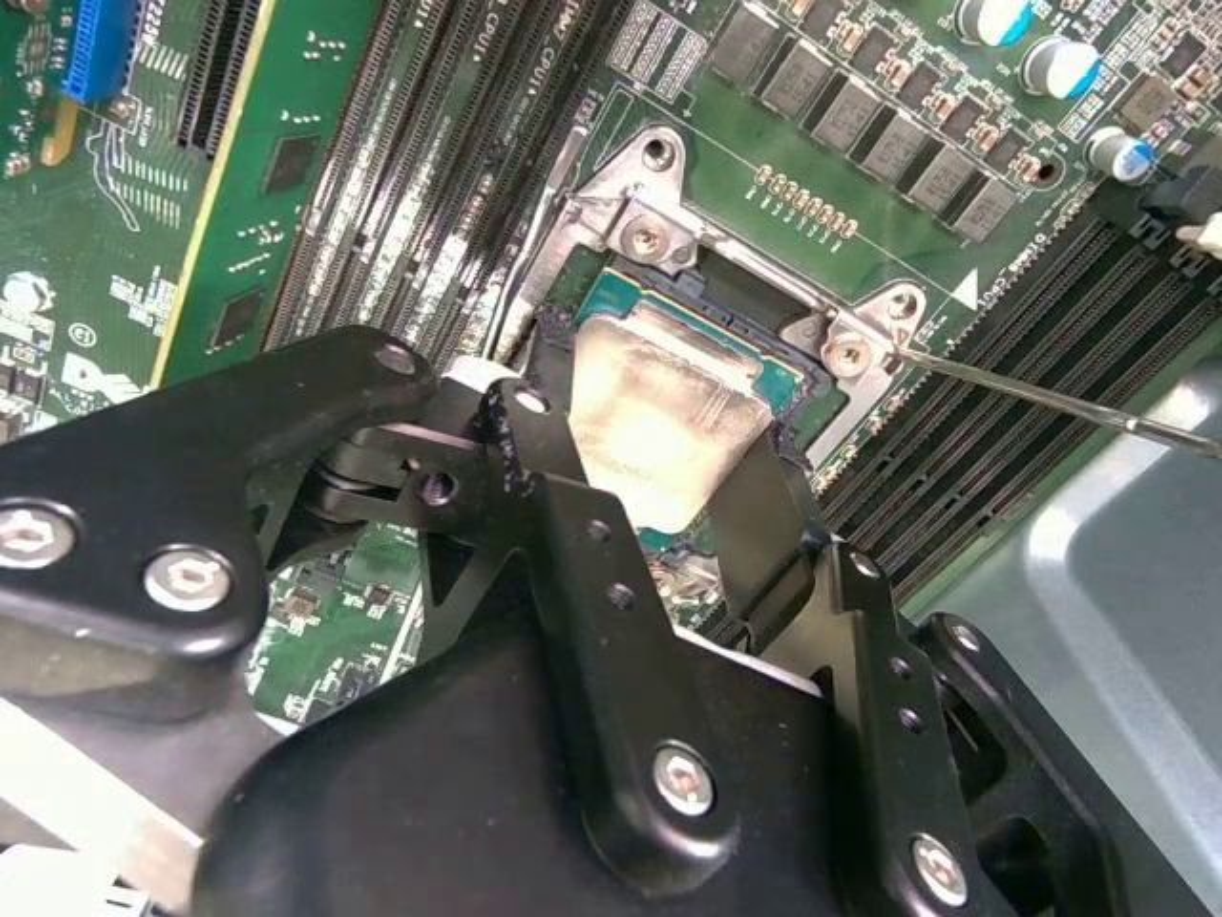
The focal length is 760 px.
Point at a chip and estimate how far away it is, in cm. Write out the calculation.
Position in the image: (239, 314)
Edge pixels: (210, 343), (263, 290)
Size in the image = √((263 - 210)² + (343 - 290)²) = 75 px
Real size ≈ 1.3 cm
Depth = focal length · real size / size in the image = 760 · 1.3 / 75 = 13.2 cm
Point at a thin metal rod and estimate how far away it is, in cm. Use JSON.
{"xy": [1100, 415], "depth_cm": 10.6}
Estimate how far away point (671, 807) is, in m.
0.059
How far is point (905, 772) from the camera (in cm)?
7.7
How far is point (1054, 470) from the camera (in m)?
0.168
